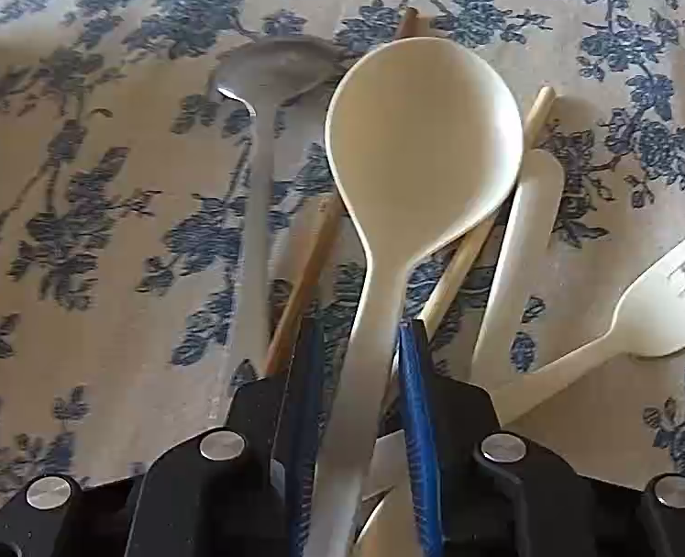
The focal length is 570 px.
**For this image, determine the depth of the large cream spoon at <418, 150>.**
Around 15.1 cm

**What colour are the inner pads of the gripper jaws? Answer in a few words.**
Blue

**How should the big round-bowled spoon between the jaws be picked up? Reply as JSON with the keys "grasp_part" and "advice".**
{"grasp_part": "handle", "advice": "Close the jaws gently on both sides of the handle, then lift slowly so the spoon doesn't twist or drag the nearby utensils."}

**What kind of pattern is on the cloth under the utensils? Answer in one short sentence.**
The cloth has a printed pattern of flowers and leafy branches.

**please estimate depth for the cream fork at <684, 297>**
Around 13.3 cm

